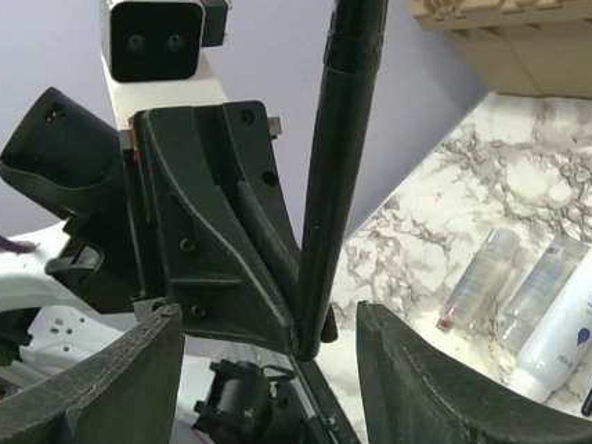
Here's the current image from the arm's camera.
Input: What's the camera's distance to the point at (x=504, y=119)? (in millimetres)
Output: It's about 757 mm away.
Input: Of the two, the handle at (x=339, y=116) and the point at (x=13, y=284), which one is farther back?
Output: The point at (x=13, y=284), I'd say.
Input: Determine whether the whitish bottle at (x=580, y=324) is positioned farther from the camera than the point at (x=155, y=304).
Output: Yes
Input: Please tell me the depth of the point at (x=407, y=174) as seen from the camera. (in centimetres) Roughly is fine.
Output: Maybe 90 cm.
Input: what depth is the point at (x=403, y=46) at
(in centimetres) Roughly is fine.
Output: It's 82 cm away.
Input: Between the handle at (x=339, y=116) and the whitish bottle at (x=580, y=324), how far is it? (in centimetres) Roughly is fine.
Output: approx 40 cm
